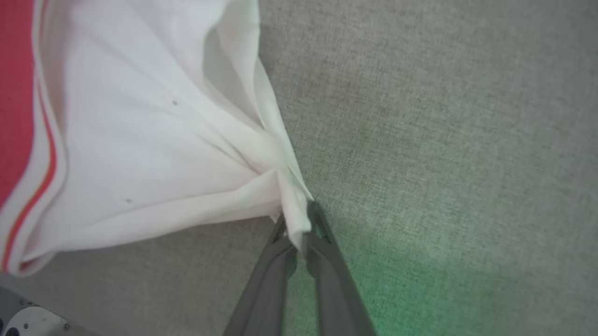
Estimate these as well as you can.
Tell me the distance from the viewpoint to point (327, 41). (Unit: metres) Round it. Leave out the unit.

0.11

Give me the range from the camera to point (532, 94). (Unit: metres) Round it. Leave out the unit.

0.11

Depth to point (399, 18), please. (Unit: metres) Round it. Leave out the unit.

0.11

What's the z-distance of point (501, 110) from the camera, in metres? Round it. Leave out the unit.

0.11

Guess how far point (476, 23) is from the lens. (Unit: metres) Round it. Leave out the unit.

0.11

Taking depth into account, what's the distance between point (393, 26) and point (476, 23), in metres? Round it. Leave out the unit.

0.04

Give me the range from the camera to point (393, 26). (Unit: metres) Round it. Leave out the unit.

0.11

